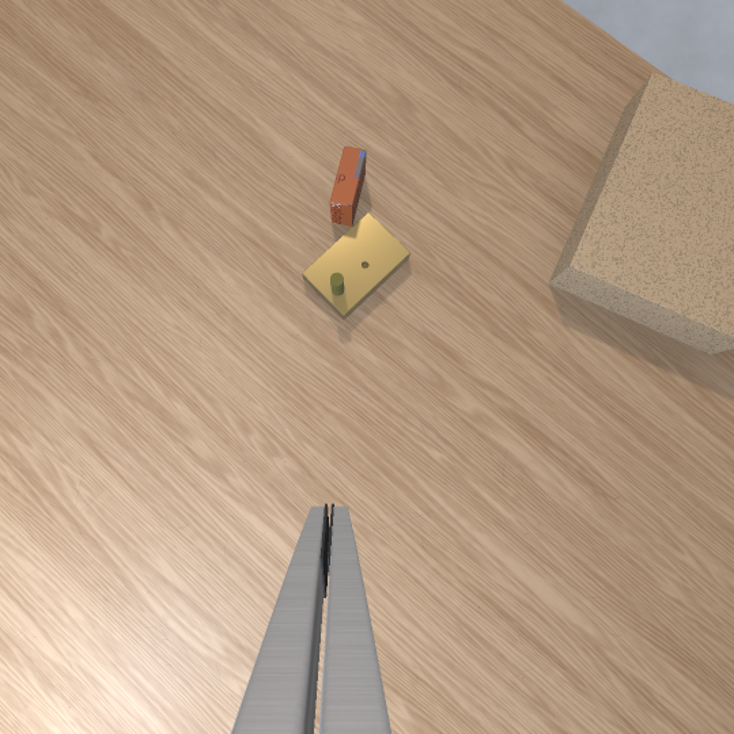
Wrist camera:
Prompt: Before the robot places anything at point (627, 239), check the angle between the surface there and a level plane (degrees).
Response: 0

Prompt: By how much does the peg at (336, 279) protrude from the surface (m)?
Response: 0.027

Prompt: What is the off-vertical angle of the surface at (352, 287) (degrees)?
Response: 90

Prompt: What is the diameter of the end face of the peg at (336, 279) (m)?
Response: 0.011

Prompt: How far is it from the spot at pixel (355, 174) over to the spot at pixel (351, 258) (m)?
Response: 0.067

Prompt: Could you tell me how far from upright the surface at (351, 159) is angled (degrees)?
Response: 90

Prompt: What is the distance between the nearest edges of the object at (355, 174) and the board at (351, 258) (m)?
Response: 0.005

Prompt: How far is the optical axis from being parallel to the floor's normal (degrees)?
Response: 9

